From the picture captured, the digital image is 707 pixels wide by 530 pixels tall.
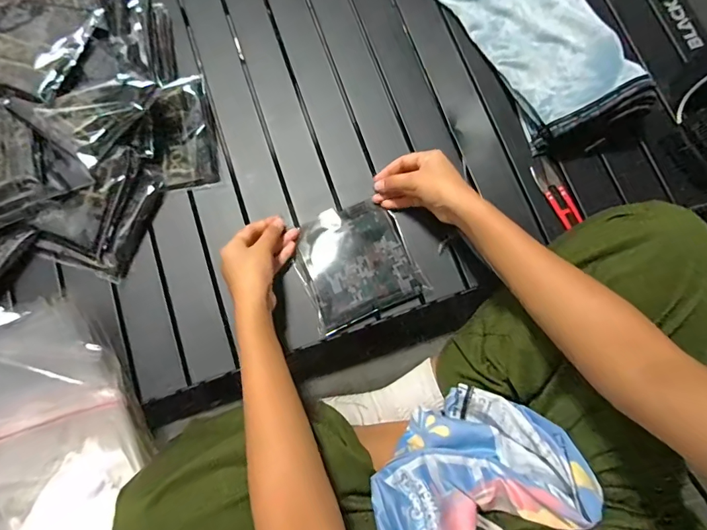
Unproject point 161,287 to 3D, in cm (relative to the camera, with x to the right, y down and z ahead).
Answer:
(-23.6, 2.7, 51.9)

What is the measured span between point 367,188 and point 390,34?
0.24 m

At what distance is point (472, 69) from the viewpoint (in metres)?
0.59

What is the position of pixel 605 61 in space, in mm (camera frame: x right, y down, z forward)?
(317, -256, 532)

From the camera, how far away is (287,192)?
54.7cm

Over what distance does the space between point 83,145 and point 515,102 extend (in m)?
0.54

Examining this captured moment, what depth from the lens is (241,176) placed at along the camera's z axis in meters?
0.55

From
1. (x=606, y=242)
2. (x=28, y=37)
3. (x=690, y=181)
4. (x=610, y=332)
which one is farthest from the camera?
(x=690, y=181)

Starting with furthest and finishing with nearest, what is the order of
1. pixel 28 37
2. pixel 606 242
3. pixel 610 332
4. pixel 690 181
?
pixel 690 181, pixel 28 37, pixel 606 242, pixel 610 332

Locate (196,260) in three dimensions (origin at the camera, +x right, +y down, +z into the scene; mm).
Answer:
(-196, -5, 527)

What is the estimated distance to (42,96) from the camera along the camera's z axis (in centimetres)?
46.5

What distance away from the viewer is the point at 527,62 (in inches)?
21.99

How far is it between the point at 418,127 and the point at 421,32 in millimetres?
152

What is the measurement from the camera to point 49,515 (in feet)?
1.44

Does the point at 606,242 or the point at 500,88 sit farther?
the point at 500,88

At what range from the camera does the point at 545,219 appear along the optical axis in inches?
21.26

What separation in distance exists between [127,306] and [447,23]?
1.882ft

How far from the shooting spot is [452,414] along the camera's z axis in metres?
0.49

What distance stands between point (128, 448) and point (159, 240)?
0.24m

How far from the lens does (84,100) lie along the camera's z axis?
0.49 meters

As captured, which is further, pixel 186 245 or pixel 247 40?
pixel 247 40

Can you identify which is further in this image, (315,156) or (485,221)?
(315,156)

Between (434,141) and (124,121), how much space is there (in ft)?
1.24
